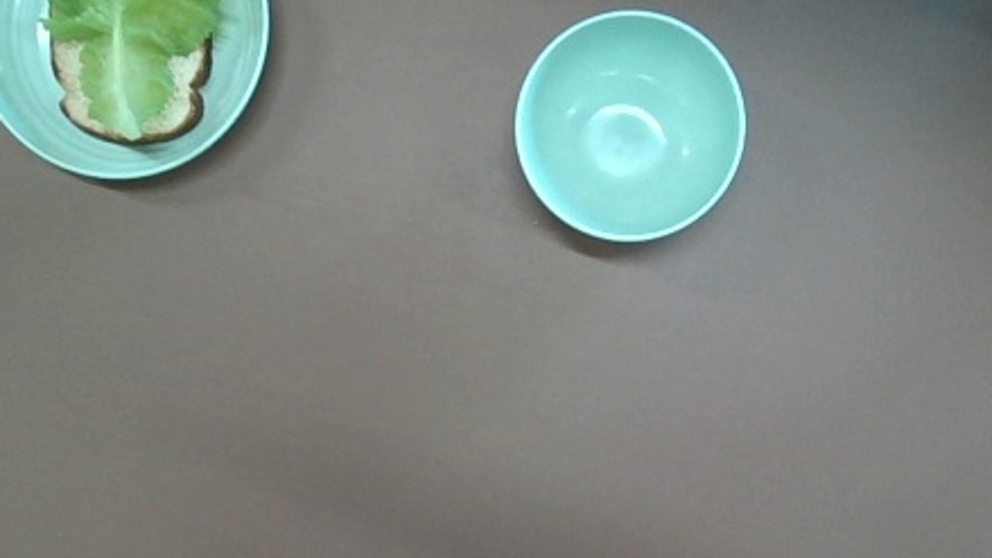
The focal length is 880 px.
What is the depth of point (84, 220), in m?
0.592
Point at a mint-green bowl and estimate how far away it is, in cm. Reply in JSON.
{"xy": [631, 127], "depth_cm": 55.2}
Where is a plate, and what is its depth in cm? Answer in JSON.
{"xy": [7, 39], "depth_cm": 57.6}
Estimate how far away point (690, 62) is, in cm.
52.6
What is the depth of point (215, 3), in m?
0.555
